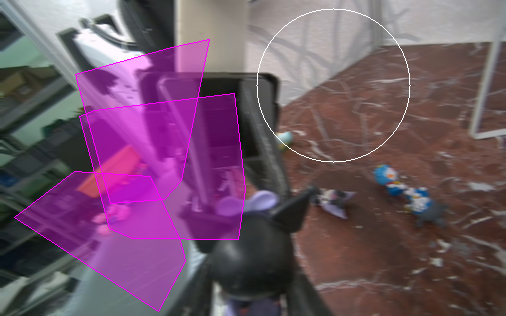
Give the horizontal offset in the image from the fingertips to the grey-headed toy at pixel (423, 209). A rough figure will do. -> About 231 mm to the right.
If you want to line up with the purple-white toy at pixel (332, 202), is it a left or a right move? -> Right!
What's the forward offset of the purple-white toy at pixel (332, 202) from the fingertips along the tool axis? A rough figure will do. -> Roughly 164 mm.
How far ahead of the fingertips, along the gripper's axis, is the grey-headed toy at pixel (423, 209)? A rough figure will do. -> 114 mm in the pointing direction.
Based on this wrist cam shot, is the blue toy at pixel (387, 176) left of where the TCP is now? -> Nope.
